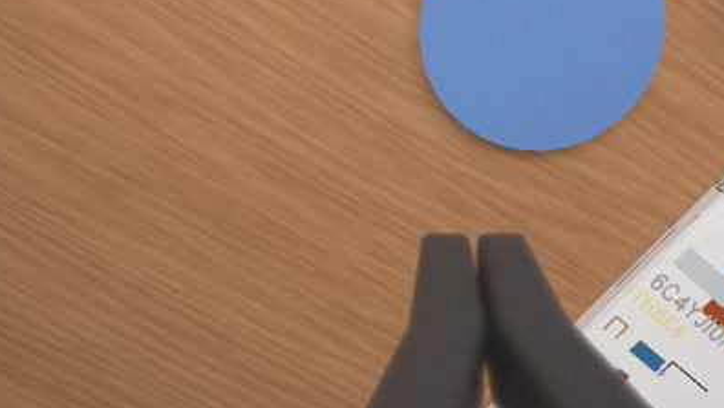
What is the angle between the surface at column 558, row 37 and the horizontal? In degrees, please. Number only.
0

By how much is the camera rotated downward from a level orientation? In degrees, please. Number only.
71

